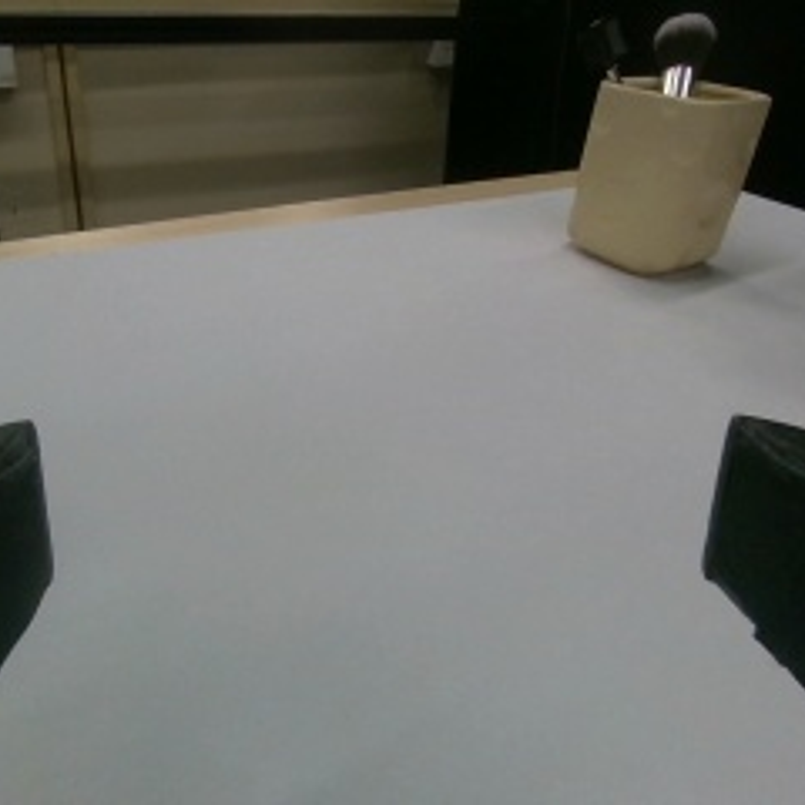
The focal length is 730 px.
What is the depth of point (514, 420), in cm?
32.3
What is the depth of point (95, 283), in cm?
42.4
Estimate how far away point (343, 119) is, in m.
1.76
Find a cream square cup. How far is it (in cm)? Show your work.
Position in the image: (669, 152)
Endpoints: (640, 273), (684, 97)
Span in pixels = √((684 - 640)² + (273 - 97)²) = 181 px
Physical span ≈ 10.5 cm
Depth = focal length · physical span / span in pixels = 730 · 10.5 / 181 = 42.3 cm
